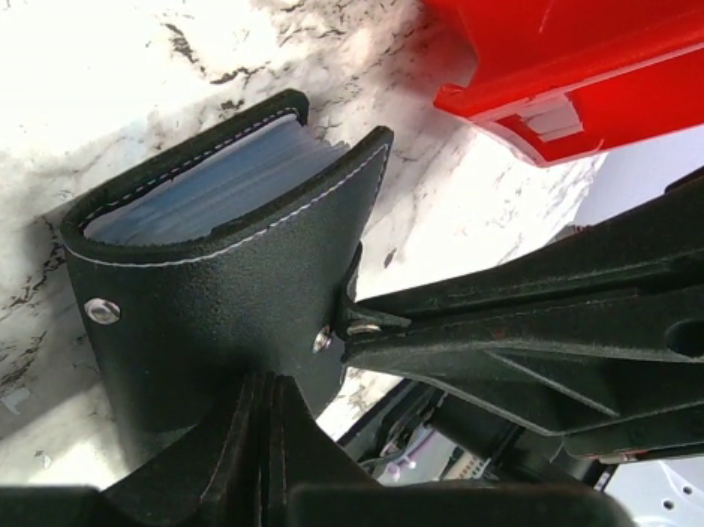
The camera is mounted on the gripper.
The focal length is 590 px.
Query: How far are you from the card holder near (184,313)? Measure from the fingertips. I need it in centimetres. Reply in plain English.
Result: It's 4.3 cm.
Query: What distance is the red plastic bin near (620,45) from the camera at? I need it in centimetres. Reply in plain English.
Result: 12.7 cm.
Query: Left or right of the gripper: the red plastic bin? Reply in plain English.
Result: It's right for the red plastic bin.
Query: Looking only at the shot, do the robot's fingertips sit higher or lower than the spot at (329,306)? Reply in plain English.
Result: In the shot, the robot's fingertips appear lower than the spot at (329,306).
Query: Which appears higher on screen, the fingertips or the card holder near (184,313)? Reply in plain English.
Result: The card holder near (184,313) is higher in the picture.
